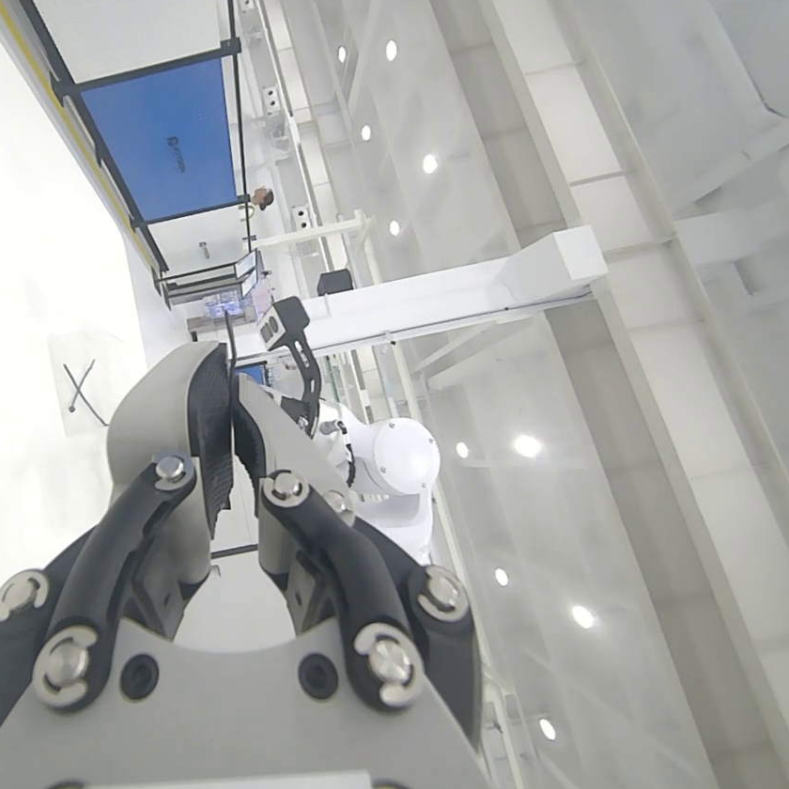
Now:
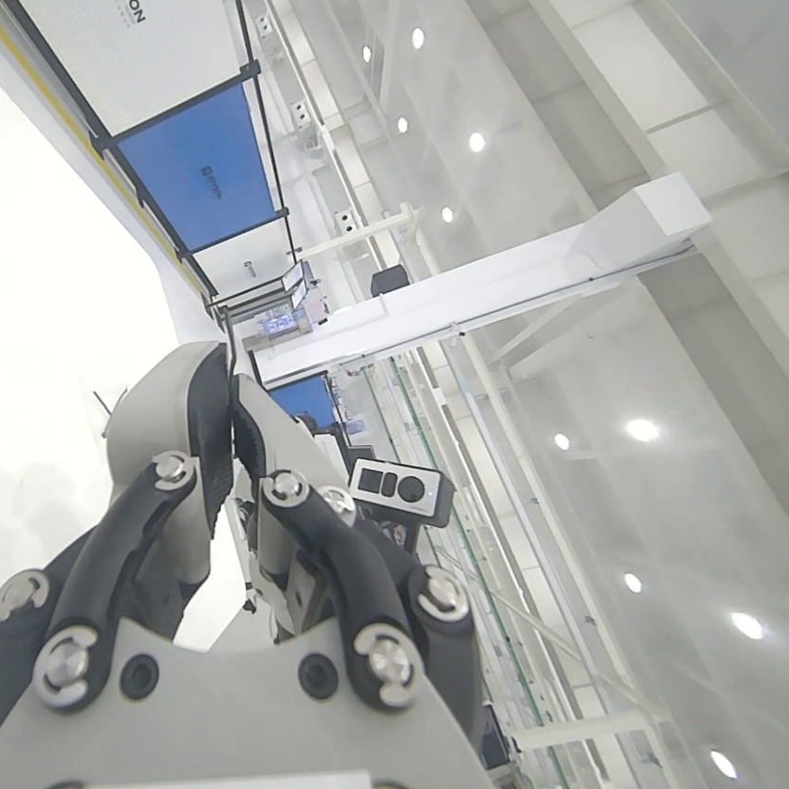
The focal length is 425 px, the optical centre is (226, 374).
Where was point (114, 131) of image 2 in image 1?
[78, 79]
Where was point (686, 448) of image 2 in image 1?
[558, 465]
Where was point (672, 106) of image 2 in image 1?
[593, 165]
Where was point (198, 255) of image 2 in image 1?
[153, 228]
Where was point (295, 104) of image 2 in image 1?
[267, 89]
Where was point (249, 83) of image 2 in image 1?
[228, 59]
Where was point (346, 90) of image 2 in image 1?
[317, 86]
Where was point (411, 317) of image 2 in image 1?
[350, 321]
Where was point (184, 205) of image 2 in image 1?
[143, 171]
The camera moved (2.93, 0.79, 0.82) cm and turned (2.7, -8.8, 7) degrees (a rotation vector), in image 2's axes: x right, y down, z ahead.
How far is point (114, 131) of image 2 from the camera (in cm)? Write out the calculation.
Match in image 1: (78, 79)
Lens distortion: small
Without the rotation = (78, 79) rotated by (-2.7, 8.8, -7) degrees = (120, 135)
Parallax in x = 120 - 114 = 6 px, too small to triangulate
Depth ~ 253.8 cm
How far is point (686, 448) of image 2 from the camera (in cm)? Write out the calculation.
Match in image 1: (558, 465)
Lens distortion: too large to triangulate
Depth ~ 258.7 cm
